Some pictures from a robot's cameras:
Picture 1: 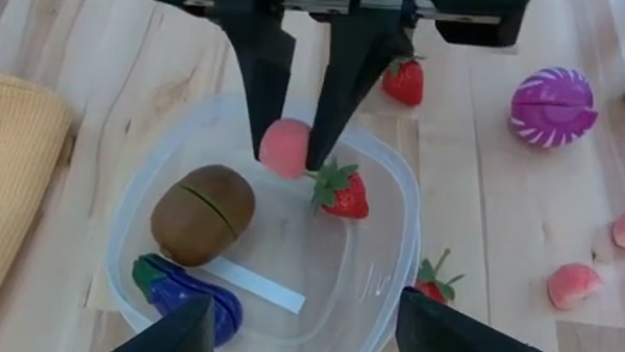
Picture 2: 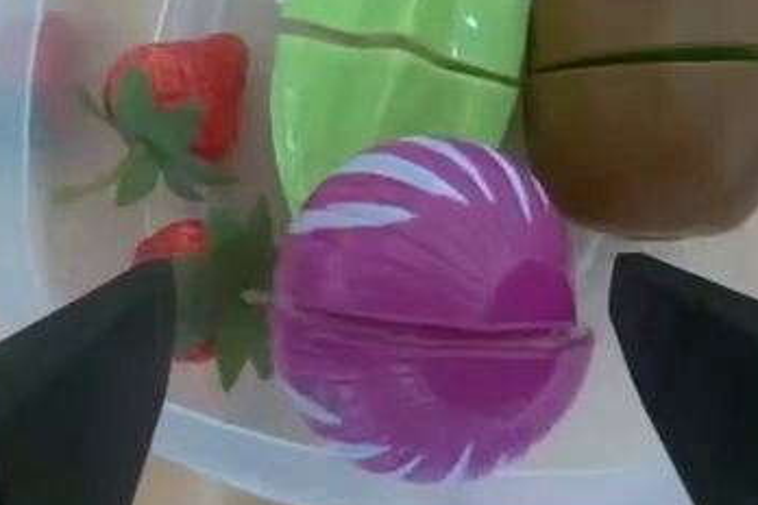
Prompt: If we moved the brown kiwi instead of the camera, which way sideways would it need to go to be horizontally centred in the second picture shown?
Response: left

